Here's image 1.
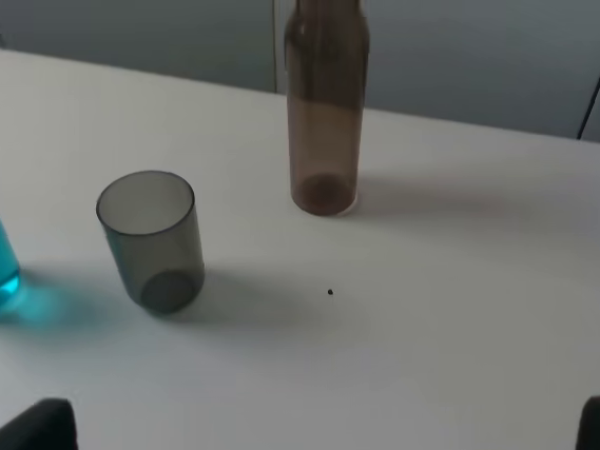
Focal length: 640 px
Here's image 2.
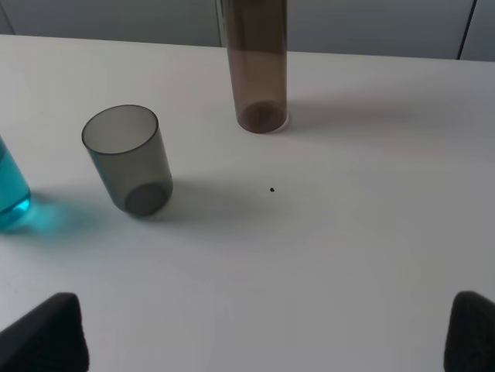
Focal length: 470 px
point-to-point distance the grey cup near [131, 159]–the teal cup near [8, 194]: 4.9 in
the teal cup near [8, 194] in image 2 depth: 16.1 in
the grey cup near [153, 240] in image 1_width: 2.2 in
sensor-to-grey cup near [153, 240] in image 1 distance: 15.6 in
